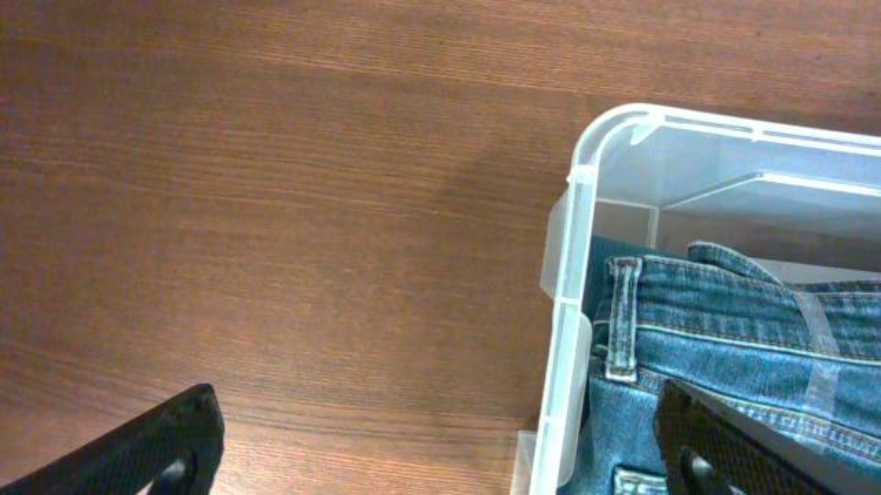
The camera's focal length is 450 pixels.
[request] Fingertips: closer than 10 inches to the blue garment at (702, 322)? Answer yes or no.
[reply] Yes
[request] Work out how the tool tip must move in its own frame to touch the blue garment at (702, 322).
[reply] Right 5.0 inches, down 2.2 inches, forward 4.2 inches
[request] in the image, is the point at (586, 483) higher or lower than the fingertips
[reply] Lower
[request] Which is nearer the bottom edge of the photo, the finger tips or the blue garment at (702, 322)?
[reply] The finger tips
